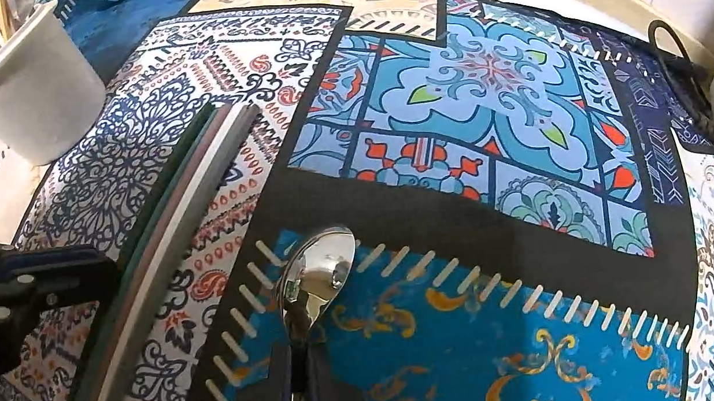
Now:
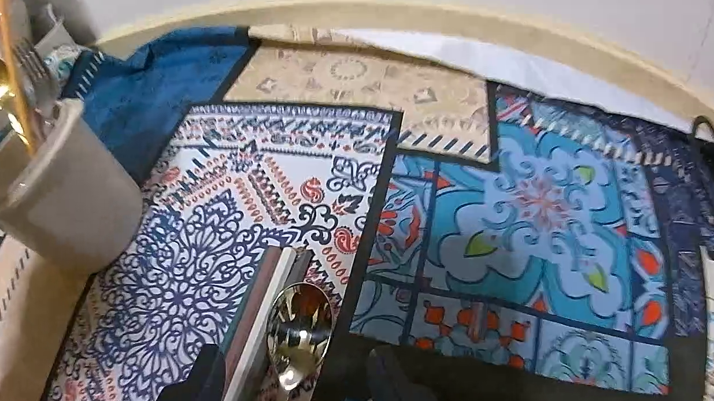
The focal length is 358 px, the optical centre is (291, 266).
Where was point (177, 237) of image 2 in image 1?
[133, 115]
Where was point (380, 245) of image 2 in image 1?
[321, 97]
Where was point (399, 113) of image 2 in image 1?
[349, 7]
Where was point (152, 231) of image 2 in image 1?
[112, 115]
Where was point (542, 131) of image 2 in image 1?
[491, 21]
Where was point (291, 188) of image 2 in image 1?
[241, 64]
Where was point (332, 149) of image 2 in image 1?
[282, 34]
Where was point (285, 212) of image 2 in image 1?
[234, 82]
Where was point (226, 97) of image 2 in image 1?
[191, 10]
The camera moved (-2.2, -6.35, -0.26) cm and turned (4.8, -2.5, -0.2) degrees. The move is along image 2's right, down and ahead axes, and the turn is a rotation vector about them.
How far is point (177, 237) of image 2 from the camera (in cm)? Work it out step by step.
Same point in image 1: (133, 115)
Lens distortion: too large to triangulate
Estimated depth ≈ 21.7 cm
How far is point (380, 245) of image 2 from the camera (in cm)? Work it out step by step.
Same point in image 1: (321, 97)
Lens distortion: too large to triangulate
Estimated depth ≈ 18.3 cm
